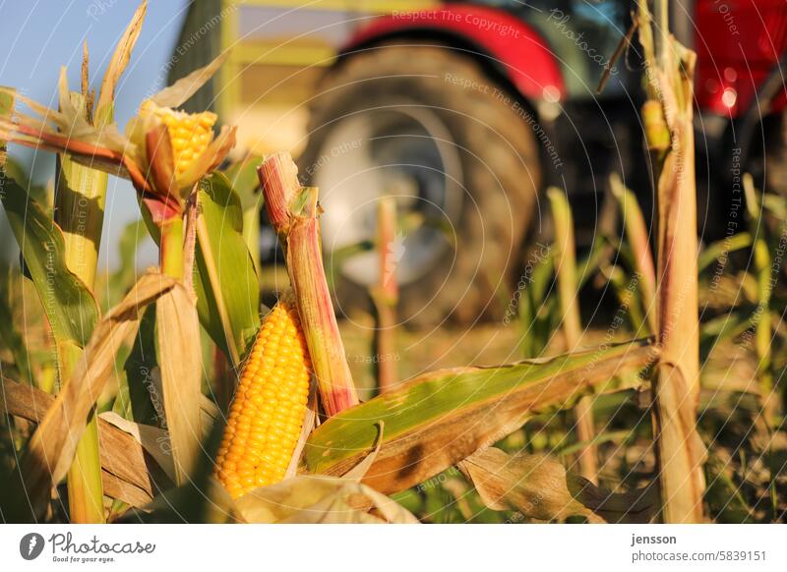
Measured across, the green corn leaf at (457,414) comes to 7.4 cm.
